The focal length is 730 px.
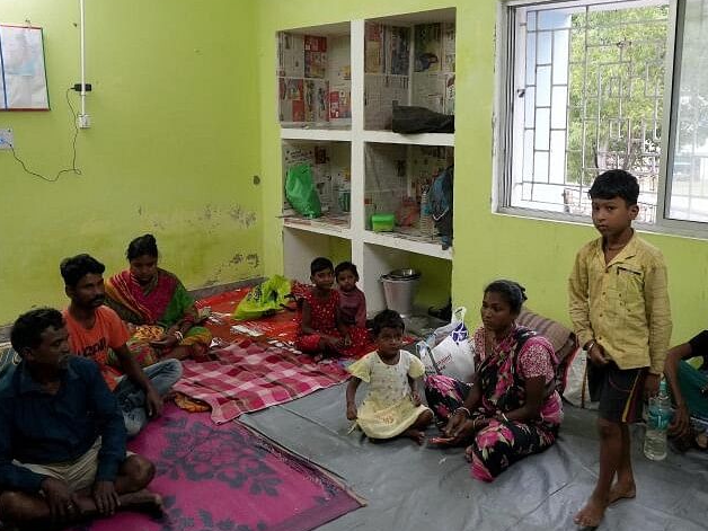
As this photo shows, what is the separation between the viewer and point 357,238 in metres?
5.31

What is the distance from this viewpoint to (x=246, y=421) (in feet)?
11.9

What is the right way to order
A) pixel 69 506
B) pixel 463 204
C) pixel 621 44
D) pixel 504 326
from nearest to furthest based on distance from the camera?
pixel 69 506 → pixel 504 326 → pixel 621 44 → pixel 463 204

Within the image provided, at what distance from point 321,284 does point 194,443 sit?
1419 mm

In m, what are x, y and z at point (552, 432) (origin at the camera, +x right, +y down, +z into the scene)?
(0.90, 0.75, 3.23)

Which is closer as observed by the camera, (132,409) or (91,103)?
(132,409)

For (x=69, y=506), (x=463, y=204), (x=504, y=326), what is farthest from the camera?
(x=463, y=204)

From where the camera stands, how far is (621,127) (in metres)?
3.79

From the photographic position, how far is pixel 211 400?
3.80 m

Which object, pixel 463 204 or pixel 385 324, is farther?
pixel 463 204

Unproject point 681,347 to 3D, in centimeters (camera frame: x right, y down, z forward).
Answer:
(151, 38, 325)

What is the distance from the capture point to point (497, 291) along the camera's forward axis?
120 inches

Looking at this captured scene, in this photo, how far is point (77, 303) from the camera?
3299 millimetres

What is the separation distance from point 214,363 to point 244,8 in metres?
2.98

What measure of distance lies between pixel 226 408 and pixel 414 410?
982mm

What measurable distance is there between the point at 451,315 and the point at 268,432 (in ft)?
5.92

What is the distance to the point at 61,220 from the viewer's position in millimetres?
5170

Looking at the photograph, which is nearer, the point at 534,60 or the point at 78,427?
the point at 78,427

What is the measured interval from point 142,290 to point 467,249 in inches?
77.5

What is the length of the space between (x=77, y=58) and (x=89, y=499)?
3402 millimetres

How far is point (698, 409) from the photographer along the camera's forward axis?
10.5 feet

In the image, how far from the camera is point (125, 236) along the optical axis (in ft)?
18.0

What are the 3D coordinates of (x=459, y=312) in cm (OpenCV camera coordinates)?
(64, 29, 435)
